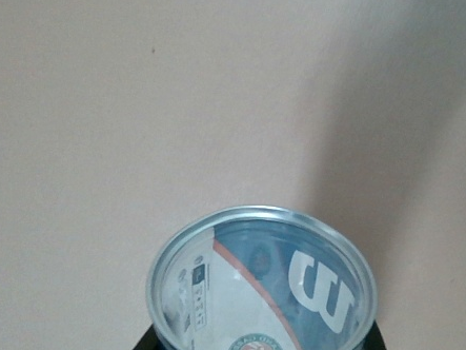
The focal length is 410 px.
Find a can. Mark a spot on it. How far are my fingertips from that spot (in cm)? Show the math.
Where the fingertips would meet: at (265, 348), depth: about 16.4 cm
Can: at (263, 295), depth: about 18.1 cm
Ahead = object depth - fingertip depth = 18.1 - 16.4 = 1.7 cm
Right of the fingertips: about -0.2 cm
Down from the fingertips: about -1.7 cm
Straight-line distance = sqrt(ahead^2 + right^2 + down^2) = sqrt(1.7^2 + (-0.2)^2 + (-1.7)^2) = 2.4 cm
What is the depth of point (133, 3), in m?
0.284
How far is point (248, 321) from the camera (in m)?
0.185
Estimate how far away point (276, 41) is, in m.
0.281
